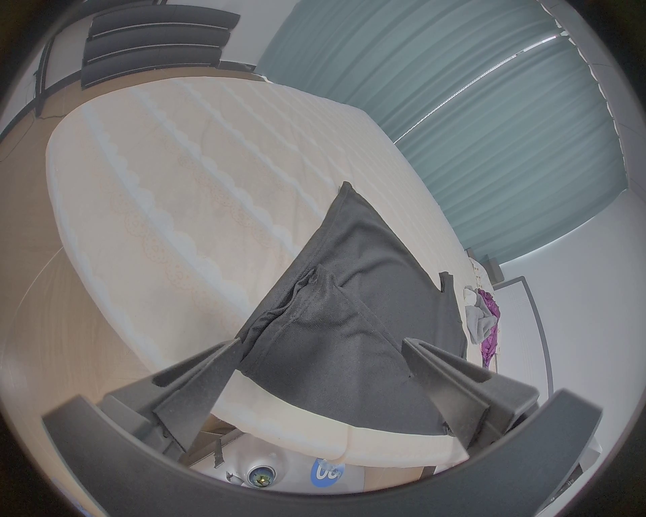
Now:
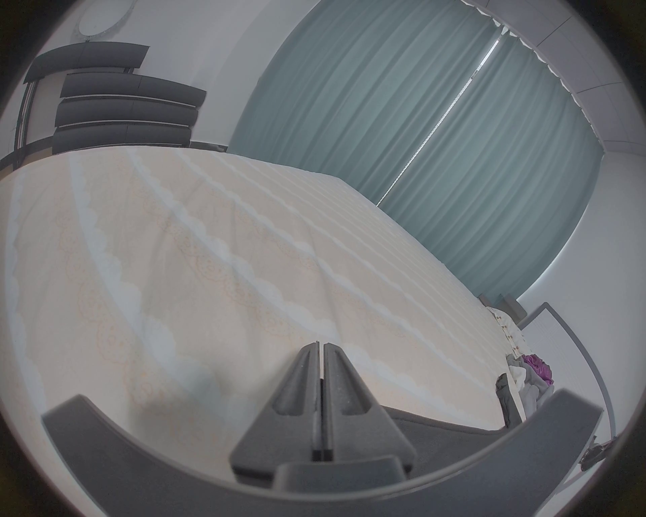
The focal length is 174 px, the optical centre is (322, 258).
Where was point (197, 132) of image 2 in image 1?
[227, 52]
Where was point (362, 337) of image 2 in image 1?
[361, 186]
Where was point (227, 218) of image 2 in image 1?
[309, 131]
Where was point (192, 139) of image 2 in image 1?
[221, 59]
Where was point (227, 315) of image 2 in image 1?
[320, 161]
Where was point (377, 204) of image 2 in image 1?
[393, 142]
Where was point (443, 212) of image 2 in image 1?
[451, 165]
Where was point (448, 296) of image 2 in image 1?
[424, 216]
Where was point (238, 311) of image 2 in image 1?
[323, 161]
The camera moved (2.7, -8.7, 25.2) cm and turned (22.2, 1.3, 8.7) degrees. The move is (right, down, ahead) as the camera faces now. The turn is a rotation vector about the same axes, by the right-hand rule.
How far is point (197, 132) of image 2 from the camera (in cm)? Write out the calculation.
In image 1: (227, 52)
Lens distortion: too large to triangulate
Depth: about 120.4 cm
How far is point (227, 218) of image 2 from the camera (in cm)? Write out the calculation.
In image 1: (309, 131)
Lens distortion: too large to triangulate
Depth: about 16.0 cm
